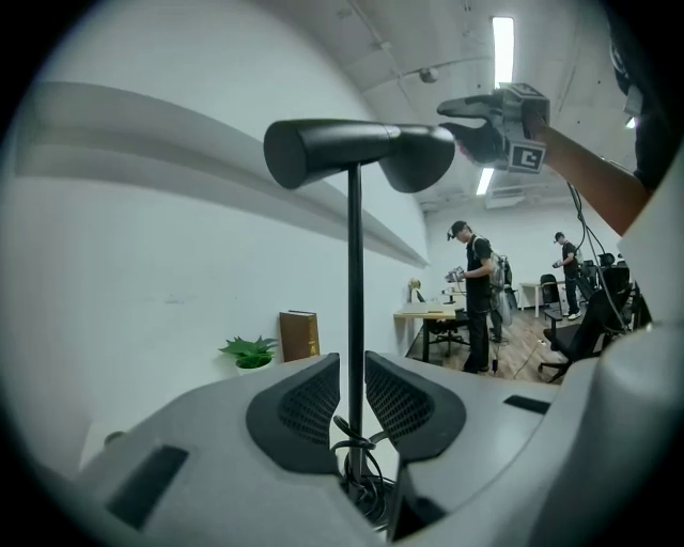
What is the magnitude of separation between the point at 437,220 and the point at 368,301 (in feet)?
13.70

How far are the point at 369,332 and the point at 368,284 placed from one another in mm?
358

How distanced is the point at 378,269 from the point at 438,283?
3.51 metres

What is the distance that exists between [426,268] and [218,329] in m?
4.52

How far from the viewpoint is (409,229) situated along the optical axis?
202.9cm

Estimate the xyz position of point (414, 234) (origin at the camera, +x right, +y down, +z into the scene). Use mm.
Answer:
(1059, -595, 2291)

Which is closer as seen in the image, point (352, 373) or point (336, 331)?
point (352, 373)

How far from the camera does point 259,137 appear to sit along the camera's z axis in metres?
0.35

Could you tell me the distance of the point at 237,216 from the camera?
465 millimetres

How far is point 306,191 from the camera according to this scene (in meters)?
0.68

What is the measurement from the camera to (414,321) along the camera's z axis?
8.178ft

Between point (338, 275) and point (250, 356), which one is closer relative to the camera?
point (250, 356)

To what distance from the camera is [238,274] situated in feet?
1.51

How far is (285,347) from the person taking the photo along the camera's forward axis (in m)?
0.55

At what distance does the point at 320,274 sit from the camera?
778 mm

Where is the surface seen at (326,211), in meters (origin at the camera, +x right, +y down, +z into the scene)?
(-0.097, -0.351, 0.863)

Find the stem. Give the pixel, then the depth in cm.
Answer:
(353, 300), 12.1 cm

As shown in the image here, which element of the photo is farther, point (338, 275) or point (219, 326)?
point (338, 275)
